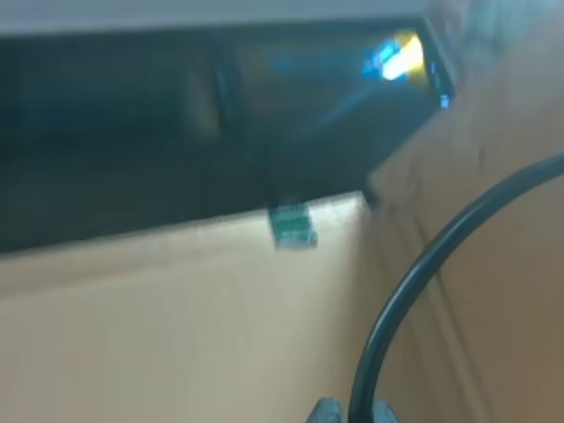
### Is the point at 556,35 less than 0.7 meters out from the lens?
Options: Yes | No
Yes

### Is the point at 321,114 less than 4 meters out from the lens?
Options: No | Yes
Yes

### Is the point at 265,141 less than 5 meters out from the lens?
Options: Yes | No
Yes

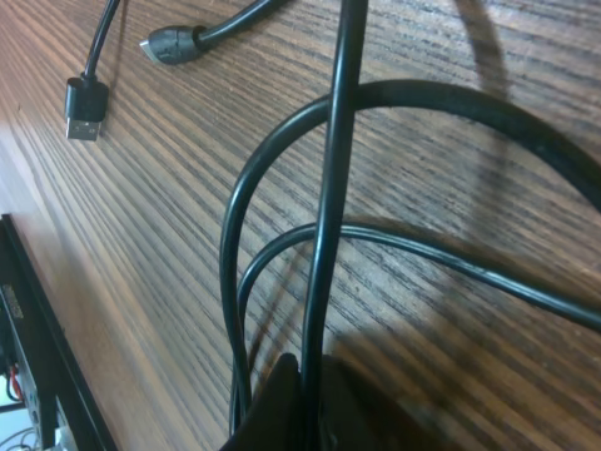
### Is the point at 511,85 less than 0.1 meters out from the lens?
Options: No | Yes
Yes

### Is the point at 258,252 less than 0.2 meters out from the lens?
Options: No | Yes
Yes

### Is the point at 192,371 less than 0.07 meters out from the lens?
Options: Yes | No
No

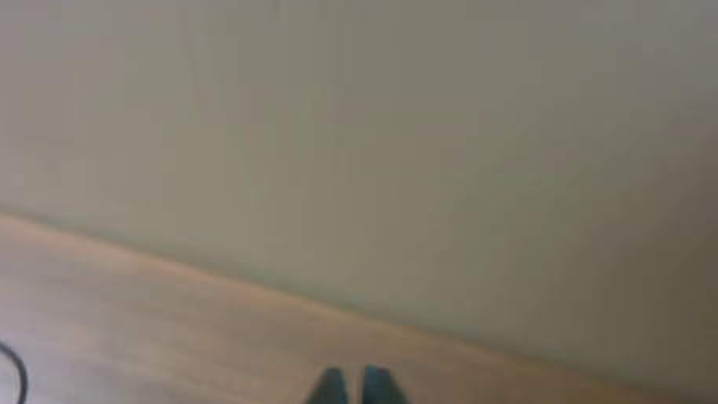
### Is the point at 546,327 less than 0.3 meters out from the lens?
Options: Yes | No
No

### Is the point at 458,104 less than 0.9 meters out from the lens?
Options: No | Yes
Yes

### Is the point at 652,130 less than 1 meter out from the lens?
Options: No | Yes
Yes

